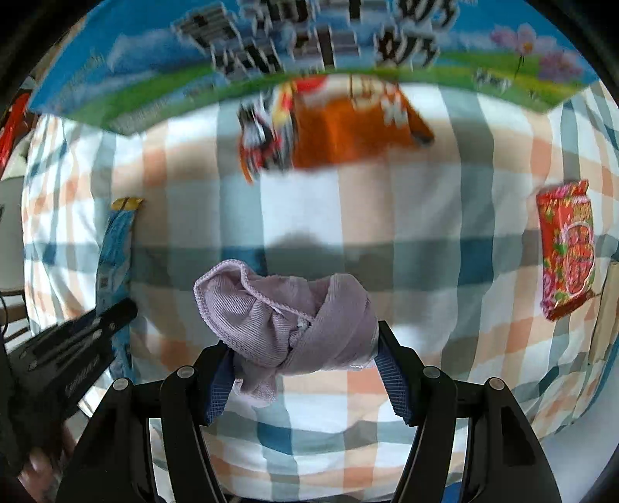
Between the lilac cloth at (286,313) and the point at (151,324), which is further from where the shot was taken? The point at (151,324)
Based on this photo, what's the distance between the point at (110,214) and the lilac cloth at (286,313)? Approx. 0.162 m
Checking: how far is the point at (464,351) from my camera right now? Approx. 0.116 m
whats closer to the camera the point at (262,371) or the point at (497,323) The point at (262,371)
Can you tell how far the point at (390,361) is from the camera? Approx. 0.086 m
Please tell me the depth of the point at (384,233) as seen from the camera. Approx. 0.113 m
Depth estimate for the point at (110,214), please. Approx. 0.135 m
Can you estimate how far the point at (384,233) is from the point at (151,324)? Approx. 0.168 m
